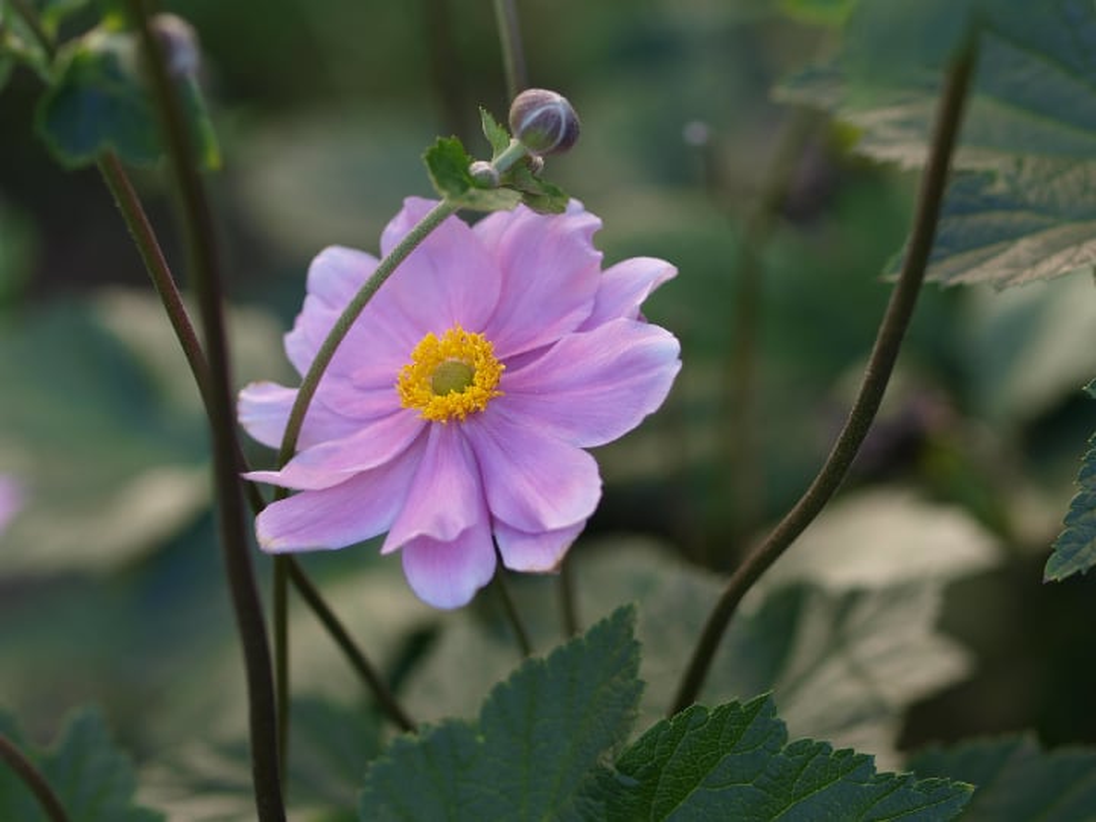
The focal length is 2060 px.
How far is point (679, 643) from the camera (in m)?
0.424
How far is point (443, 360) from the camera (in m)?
0.347
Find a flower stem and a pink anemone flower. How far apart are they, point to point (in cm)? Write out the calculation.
Flower stem: pixel (866, 390), depth ~ 28.9 cm
Pink anemone flower: pixel (465, 396), depth ~ 34.1 cm
Offset across the image ~ 5.9 cm
Depth offset = 34.1 - 28.9 = 5.2 cm
Total distance = sqrt(offset across the image**2 + depth offset**2) = sqrt(5.9**2 + 5.2**2) = 7.9 cm
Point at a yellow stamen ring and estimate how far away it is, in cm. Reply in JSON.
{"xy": [449, 376], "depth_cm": 34.6}
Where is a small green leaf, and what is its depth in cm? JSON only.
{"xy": [519, 739], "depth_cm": 31.8}
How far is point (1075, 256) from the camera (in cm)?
34.1
